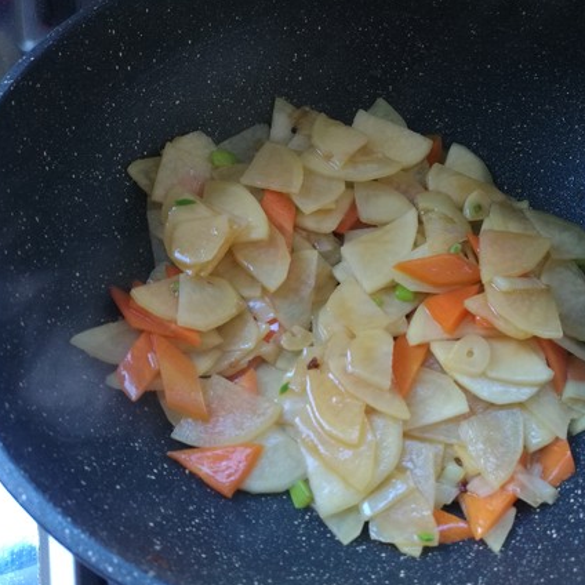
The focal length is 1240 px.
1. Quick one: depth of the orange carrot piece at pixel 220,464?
506 millimeters
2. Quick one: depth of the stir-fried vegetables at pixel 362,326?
537 millimeters
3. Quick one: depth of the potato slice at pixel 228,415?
520 millimeters
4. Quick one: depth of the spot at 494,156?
591 millimeters
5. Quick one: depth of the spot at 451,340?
538 millimeters
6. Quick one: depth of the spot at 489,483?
515 millimeters
